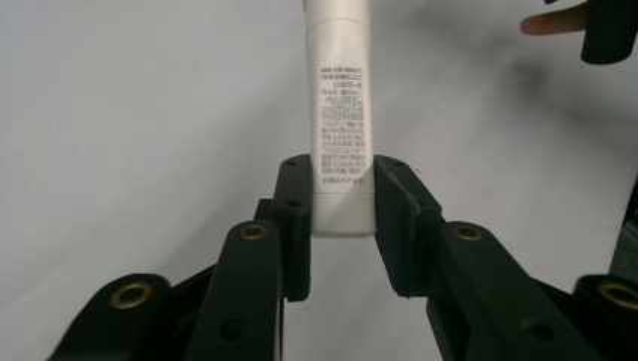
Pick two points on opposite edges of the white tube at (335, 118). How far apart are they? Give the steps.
Real size ≈ 1.9 cm
Opposite edges: (312, 119), (370, 117)
Size in pixels = √((370 - 312)² + (119 - 117)²) = 58 px
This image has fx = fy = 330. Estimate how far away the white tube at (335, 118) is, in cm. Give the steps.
Depth = focal length · real size / size in pixels = 330 · 1.9 / 58 = 10.8 cm
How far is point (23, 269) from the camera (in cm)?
13.6
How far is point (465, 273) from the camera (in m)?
0.061
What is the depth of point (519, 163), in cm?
21.4
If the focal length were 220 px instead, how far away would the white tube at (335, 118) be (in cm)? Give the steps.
Depth = focal length · real size / size in pixels = 220 · 1.9 / 58 = 7.2 cm
